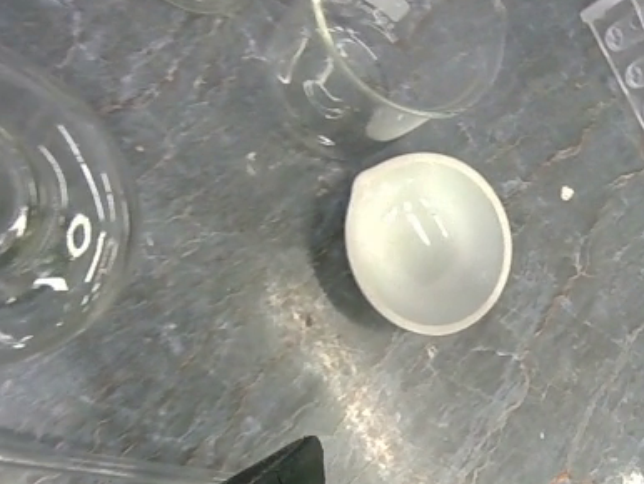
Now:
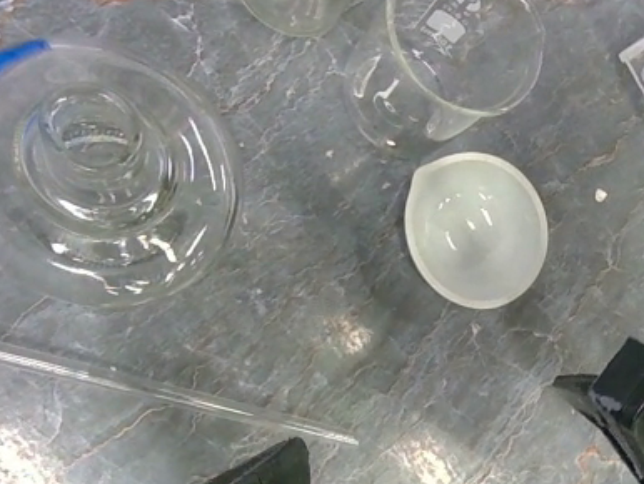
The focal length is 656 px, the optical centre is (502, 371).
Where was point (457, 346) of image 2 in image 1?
[412, 373]
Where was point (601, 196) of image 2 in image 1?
[567, 193]
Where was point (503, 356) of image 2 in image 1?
[463, 380]
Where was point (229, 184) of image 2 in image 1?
[117, 202]
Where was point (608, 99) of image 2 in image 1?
[572, 83]
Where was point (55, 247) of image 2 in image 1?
out of view
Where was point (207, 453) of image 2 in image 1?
out of view
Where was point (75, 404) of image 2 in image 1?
out of view
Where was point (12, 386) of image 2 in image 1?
out of view
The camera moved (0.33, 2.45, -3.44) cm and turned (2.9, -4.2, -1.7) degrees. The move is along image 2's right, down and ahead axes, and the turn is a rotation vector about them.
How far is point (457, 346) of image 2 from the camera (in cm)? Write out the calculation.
Match in image 1: (412, 373)
Lens distortion: small
Corrected for the turn = (412, 373) rotated by (-2.9, 4.2, 1.7) degrees = (460, 404)
Disparity in y = 404 - 346 = 58 px
Pixels from centre = 404 - 371 = 33 px
Depth = (focal length · move down - pixels from centre · move ahead) / disparity = (656 · 2.45 - 33 · (-3.44)) / 58 = (1607.2 - (-113.52)) / 58 = 1720.72 / 58 = 29.7 cm
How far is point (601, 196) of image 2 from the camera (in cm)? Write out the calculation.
Match in image 1: (567, 193)
Lens distortion: small
Corrected for the turn = (567, 193) rotated by (-2.9, 4.2, 1.7) degrees = (620, 229)
Disparity in y = 229 - 196 = 33 px
Pixels from centre = 229 - 371 = -142 px
Depth = (focal length · move down - pixels from centre · move ahead) / disparity = (656 · 2.45 - (-142) · (-3.44)) / 33 = (1607.2 - 488.48) / 33 = 1118.72 / 33 = 33.9 cm
